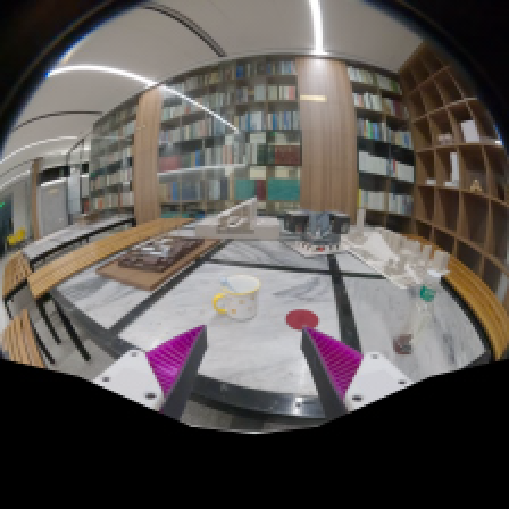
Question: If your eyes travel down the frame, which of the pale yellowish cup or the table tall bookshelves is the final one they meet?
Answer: the pale yellowish cup

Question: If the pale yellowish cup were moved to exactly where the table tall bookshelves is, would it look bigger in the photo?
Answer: no

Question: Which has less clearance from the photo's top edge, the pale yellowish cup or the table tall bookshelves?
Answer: the table tall bookshelves

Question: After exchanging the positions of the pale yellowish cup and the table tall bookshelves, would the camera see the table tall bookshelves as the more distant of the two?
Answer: no

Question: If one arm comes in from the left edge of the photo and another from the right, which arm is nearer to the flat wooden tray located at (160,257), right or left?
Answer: left

